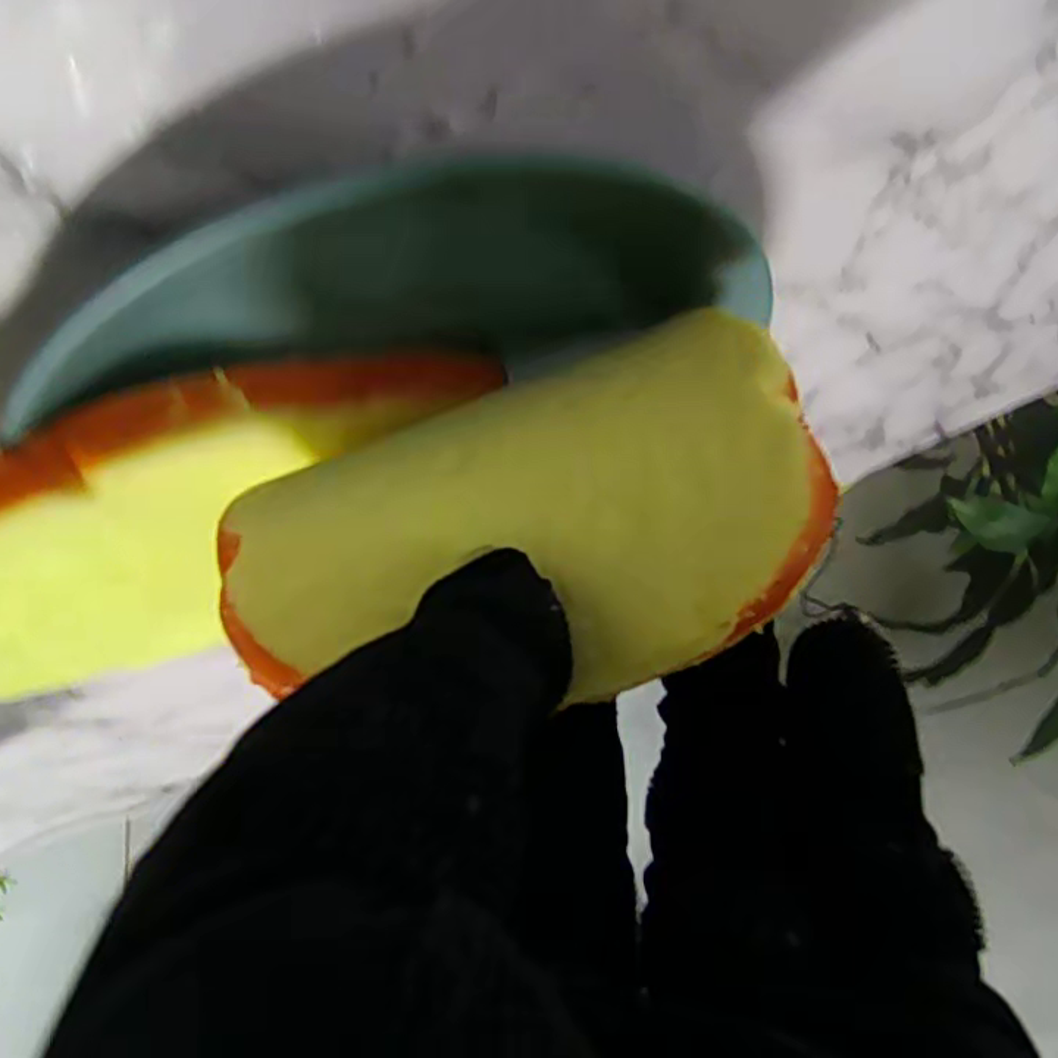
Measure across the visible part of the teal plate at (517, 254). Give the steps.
Real span: about 12.1 cm
Opposite edges: (62, 325), (747, 230)
Span in the image = sqrt((747 - 62)^2 + (325 - 230)^2) = 692 px
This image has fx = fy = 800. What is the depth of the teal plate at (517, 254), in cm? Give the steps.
Distance from the camera = focal length * real span / span in the image = 800 * 12.1 / 692 = 14.0 cm
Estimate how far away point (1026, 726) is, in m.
0.608
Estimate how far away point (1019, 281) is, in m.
0.279
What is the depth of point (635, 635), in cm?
11.7
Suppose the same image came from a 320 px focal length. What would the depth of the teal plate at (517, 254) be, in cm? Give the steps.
Distance from the camera = focal length * real span / span in the image = 320 * 12.1 / 692 = 5.6 cm
